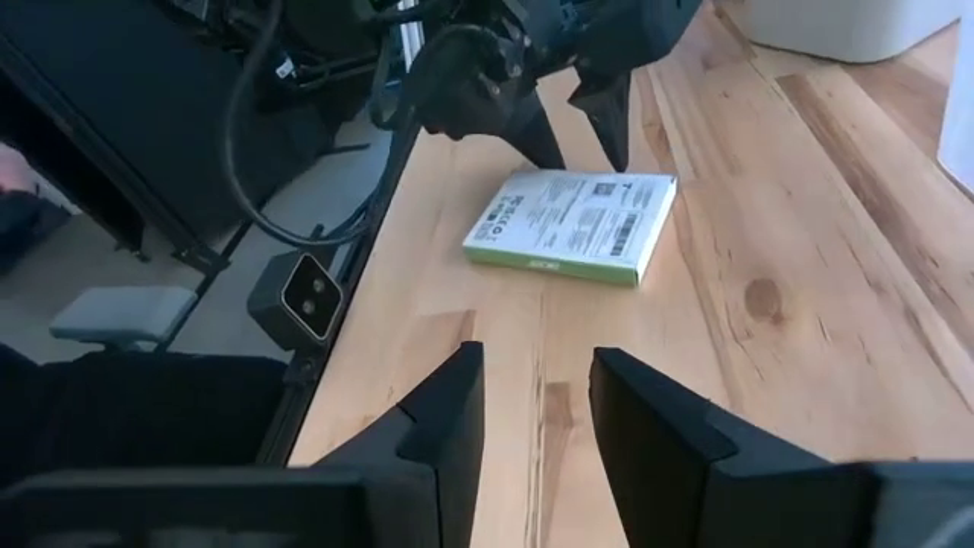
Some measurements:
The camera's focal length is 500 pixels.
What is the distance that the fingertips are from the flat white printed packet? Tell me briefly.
It measures 0.209 m.
